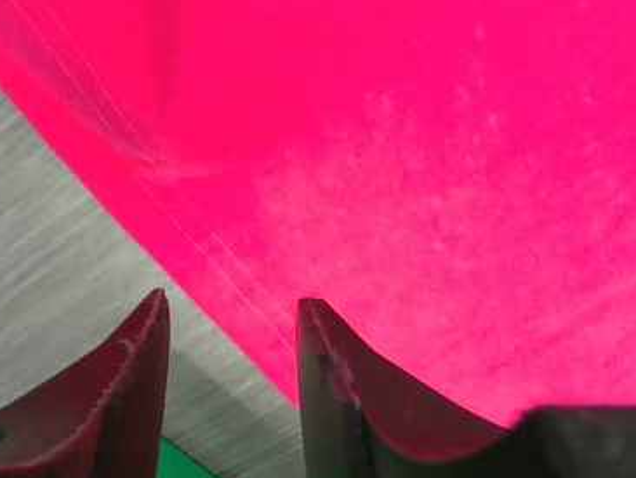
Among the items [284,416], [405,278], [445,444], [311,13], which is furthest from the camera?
[284,416]

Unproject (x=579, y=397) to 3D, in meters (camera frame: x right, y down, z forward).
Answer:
(0.096, 0.059, 0.264)

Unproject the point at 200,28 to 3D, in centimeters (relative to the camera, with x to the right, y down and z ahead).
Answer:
(-2.9, -5.2, 16.4)

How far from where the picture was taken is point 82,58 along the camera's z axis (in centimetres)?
16.4

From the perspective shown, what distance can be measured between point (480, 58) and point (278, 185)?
2.49 inches

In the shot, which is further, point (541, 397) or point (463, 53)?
point (541, 397)

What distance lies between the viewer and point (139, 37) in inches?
6.42

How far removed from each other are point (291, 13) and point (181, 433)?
16.0 cm

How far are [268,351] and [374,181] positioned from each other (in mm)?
71

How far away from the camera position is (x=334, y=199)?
19.8 centimetres

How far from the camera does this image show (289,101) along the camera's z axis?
0.586 feet

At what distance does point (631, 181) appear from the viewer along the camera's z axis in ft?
0.687

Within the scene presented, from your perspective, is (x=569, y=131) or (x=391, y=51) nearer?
(x=391, y=51)

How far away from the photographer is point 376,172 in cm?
19.5

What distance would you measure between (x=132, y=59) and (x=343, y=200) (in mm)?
71

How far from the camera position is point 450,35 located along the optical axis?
0.573 ft

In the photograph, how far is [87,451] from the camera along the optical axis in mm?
68

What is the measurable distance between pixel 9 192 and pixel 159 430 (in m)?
0.097

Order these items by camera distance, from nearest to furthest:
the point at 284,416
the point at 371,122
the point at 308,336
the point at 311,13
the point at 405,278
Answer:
1. the point at 308,336
2. the point at 311,13
3. the point at 371,122
4. the point at 405,278
5. the point at 284,416

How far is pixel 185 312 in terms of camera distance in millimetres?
218

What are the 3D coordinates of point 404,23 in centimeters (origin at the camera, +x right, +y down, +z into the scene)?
(2.1, -5.4, 17.1)

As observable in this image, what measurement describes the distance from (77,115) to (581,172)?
14.3cm

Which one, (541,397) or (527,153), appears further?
(541,397)
